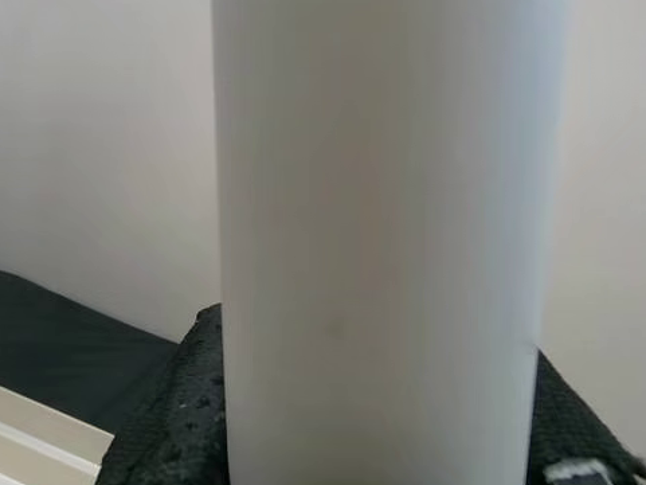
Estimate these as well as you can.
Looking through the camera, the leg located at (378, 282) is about 56 mm away.
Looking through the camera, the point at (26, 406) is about 464 mm away.
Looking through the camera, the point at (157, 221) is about 759 mm away.
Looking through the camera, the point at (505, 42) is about 56 mm away.
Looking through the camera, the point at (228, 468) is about 59 mm away.
